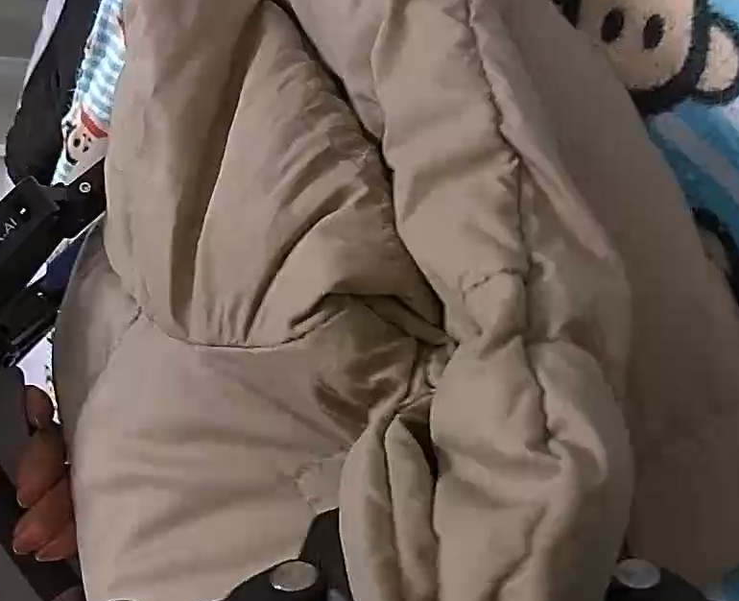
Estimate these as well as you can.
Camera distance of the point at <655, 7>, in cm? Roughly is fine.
approx. 13 centimetres

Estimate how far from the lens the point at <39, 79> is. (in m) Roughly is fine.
approx. 0.63 metres

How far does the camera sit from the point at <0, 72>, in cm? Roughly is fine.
approx. 257 centimetres

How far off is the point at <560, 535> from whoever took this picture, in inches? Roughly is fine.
approx. 3 inches

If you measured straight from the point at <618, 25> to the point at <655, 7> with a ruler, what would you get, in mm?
approx. 12 millimetres

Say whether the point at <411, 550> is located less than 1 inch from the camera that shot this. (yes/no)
no

